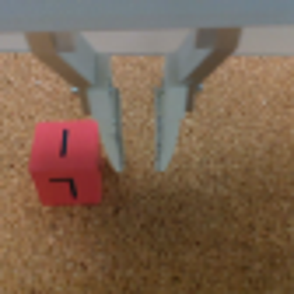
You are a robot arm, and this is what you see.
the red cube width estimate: 4 cm.
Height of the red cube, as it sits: 3 cm.
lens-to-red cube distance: 19 cm.
